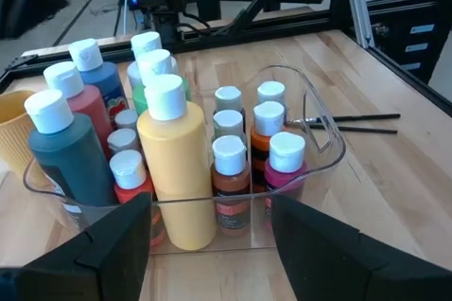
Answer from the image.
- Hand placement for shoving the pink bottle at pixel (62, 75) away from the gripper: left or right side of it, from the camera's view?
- Right.
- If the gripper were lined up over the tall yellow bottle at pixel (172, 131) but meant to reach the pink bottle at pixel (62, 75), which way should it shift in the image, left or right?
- Left.
